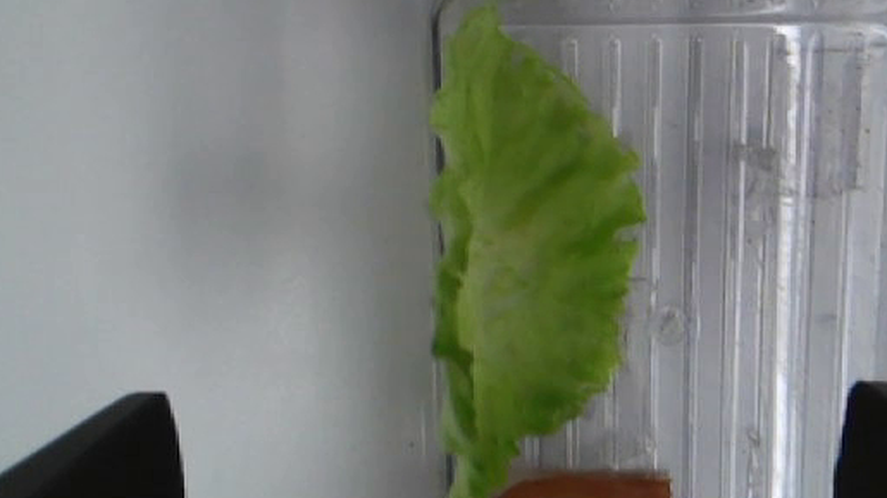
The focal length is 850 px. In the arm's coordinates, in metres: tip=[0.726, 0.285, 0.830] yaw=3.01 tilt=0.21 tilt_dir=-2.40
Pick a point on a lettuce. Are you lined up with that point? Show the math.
Lettuce: at (536, 197)
Where the gripper would land: (446, 267)
Error right in the picture ≈ 0.022 m
Error up in the picture ≈ 0.020 m
Picture right, in the arm's axes = (cos(yaw), sin(yaw)) = (cos(3.01), sin(3.01)) = (-0.991, 0.131)
Picture up, in the arm's axes = (-sin(yaw), cos(yaw)) = (-0.131, -0.991)
Move = error right · picture right + error up · picture up = 0.022 · (-0.991, 0.131) + 0.020 · (-0.131, -0.991) = (-0.024, -0.017) m
Goal = tip + move = (0.726, 0.285) + (-0.024, -0.017) = (0.702, 0.268) m
Distance to move = √((-0.024)² + (-0.017)²) = 0.029 m
Lined up (within 0.02 m)? 0.029 ≥ 0.02, so no
